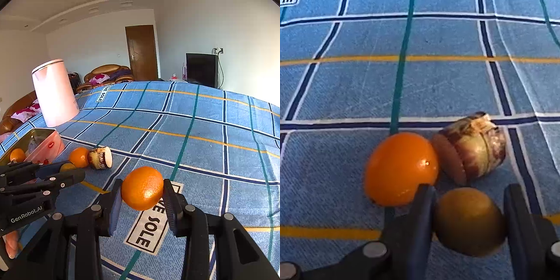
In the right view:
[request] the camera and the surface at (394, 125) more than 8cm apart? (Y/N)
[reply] Y.
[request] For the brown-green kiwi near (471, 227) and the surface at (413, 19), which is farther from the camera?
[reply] The surface at (413, 19).
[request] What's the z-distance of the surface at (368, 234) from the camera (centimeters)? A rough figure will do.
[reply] About 15cm.
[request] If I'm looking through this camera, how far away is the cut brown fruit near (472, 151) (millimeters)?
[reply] About 148mm.
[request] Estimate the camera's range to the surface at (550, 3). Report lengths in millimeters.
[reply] About 311mm.
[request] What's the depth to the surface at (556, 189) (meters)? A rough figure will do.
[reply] About 0.16m.
